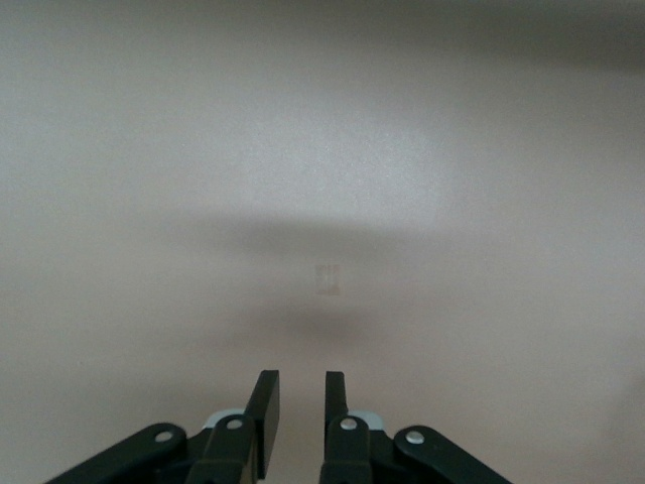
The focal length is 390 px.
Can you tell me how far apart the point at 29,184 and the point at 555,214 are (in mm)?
487

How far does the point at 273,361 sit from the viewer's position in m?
0.380

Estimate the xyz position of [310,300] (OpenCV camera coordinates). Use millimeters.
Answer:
(-14, 52, 372)

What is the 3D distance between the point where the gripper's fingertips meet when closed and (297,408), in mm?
244

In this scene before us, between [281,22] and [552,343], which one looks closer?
[281,22]

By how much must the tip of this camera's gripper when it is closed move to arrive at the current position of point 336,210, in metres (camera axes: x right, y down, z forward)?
(0.020, -0.095, 0.196)

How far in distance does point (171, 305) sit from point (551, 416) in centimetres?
39.0

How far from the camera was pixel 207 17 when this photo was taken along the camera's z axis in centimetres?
33.8

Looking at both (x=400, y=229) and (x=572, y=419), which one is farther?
(x=572, y=419)

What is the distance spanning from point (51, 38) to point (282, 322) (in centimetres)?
32.6

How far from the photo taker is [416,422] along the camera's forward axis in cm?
38.8

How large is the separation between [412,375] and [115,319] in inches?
11.57

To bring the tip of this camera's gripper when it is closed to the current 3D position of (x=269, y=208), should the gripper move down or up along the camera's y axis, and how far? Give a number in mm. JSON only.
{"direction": "up", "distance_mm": 97}

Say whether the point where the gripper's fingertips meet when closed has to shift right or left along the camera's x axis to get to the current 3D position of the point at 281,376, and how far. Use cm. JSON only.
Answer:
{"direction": "left", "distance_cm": 3.3}

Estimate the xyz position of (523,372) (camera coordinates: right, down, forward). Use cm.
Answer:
(19.4, 12.4, 38.0)

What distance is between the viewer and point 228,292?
1.217 ft

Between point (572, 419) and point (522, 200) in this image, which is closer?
point (522, 200)

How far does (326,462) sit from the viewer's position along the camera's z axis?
0.302 feet

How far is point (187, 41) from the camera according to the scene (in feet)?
1.117

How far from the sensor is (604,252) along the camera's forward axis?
0.362 metres

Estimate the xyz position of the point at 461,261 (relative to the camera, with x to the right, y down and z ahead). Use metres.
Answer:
(0.127, 0.014, 0.365)

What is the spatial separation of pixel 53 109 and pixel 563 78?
1.497ft

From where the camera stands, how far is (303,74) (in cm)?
34.4

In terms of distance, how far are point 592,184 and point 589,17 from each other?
0.143m

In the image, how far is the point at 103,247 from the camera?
36.6 cm
